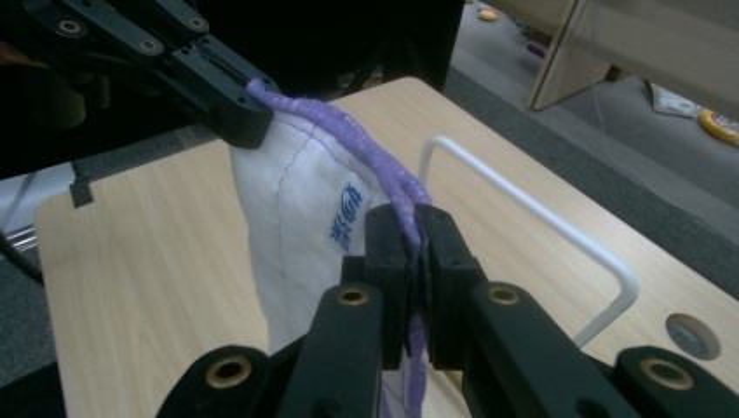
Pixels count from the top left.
The camera is separated from the small blue label at (347, 215) by 0.12 m.
Comparing how far the surface at (190, 162) and the surface at (588, 188) are from the camera, the farther is the surface at (588, 188).
The picture puts the surface at (140, 126) at a depth of 1.22 m.
The surface at (312, 242) and the surface at (429, 16) differ in depth, and the closer of them is the surface at (312, 242).
In this image, the depth of the surface at (281, 47) is roughly 1.23 m.
